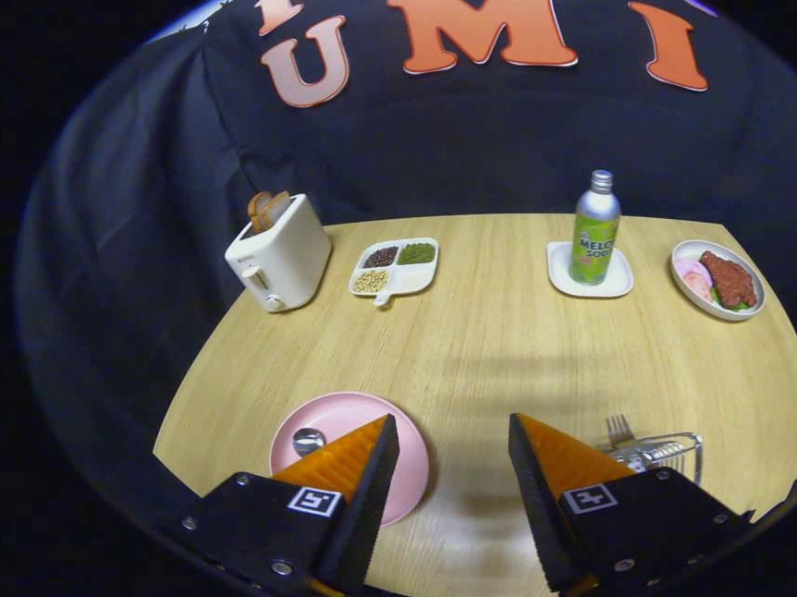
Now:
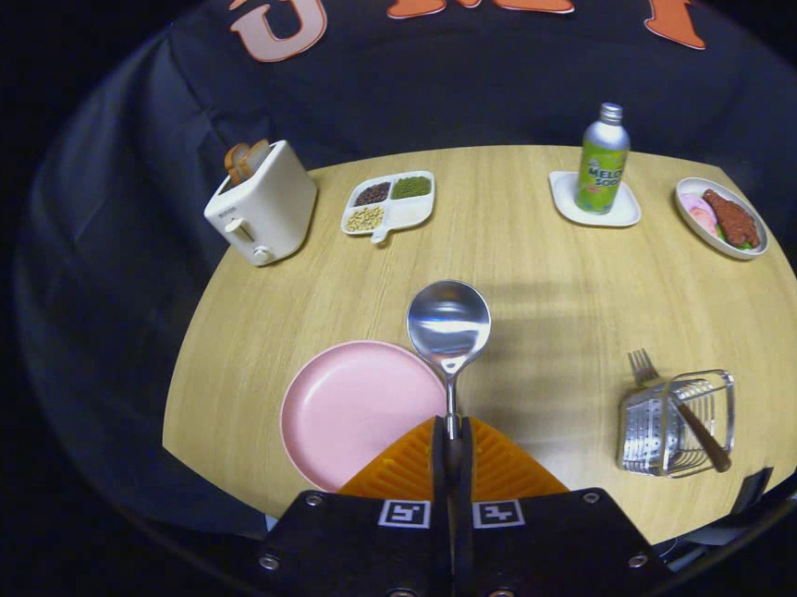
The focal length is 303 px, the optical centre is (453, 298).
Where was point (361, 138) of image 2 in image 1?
[377, 198]
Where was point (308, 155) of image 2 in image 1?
[325, 210]
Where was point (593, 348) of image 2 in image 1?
[571, 412]
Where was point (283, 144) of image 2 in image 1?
[302, 198]
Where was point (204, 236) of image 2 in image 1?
[223, 272]
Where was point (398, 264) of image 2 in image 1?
[396, 327]
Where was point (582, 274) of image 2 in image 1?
[567, 344]
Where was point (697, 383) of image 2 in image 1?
[669, 444]
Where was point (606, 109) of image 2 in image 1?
[597, 177]
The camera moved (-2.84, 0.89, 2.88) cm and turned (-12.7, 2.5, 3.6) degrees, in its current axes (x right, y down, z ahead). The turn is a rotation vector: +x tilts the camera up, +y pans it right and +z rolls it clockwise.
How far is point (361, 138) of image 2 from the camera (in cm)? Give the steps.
In image 1: (377, 198)
Lens distortion: too large to triangulate
Estimated depth ≈ 65.6 cm
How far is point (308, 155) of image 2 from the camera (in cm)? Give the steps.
In image 1: (325, 210)
Lens distortion: too large to triangulate
Estimated depth ≈ 73.3 cm
